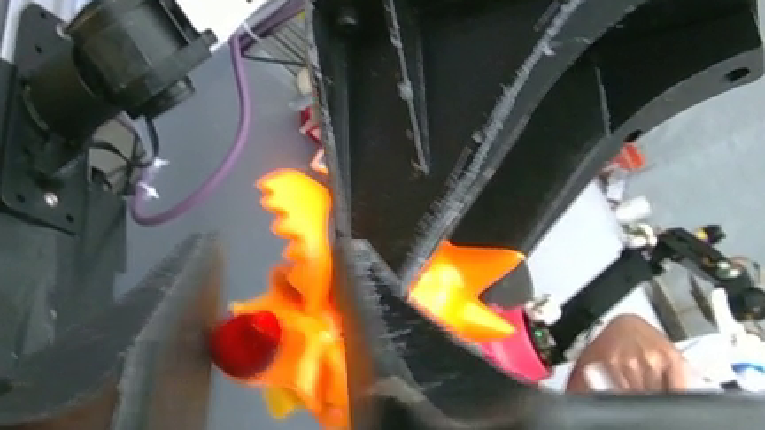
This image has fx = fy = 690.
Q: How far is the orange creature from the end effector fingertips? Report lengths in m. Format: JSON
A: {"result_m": 0.024}
